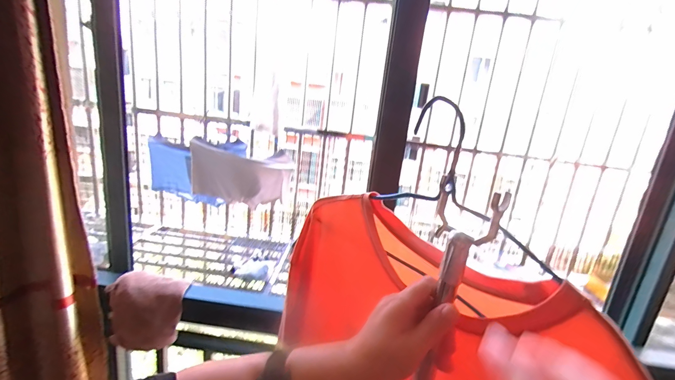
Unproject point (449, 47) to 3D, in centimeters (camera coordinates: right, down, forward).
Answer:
(40.2, -51.1, 105.9)

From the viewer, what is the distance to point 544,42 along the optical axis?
3.429 ft

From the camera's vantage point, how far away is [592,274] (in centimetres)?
117.4

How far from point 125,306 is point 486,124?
4.124ft

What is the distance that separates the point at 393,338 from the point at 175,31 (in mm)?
1450

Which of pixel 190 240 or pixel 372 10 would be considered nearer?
pixel 372 10

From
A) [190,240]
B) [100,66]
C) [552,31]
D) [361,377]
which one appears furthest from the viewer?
[190,240]

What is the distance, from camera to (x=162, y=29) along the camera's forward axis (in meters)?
1.152

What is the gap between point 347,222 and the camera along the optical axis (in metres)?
0.398

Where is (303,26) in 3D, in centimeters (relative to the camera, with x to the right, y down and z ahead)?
(-13.2, -62.8, 113.7)

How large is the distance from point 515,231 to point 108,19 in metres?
1.426

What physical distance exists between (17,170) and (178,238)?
67.4 cm

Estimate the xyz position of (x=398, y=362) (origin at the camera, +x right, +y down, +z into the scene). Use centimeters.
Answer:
(5.5, 15.6, 26.7)

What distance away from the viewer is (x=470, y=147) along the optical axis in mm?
1175

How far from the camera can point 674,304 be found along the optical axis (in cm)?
114.9

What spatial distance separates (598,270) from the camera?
3.830 ft

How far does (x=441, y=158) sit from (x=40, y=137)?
1.158 m

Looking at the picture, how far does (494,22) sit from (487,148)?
443 millimetres

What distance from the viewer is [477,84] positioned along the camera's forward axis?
109.8 centimetres

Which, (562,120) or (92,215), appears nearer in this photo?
(562,120)

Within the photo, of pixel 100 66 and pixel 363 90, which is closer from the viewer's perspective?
pixel 100 66

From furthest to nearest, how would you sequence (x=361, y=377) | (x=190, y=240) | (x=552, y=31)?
(x=190, y=240)
(x=552, y=31)
(x=361, y=377)

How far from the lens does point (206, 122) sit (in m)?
1.232
